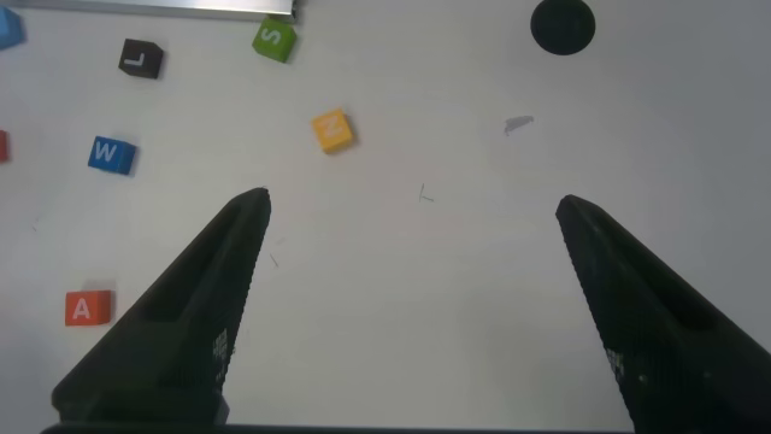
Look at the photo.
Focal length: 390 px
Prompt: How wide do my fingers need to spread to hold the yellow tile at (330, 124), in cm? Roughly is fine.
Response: 3

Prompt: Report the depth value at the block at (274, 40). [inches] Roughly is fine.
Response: 14

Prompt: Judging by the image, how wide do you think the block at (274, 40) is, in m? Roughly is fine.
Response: 0.03

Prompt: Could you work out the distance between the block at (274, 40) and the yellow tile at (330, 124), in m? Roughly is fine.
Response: 0.10

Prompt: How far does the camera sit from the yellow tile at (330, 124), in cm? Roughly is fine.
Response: 34

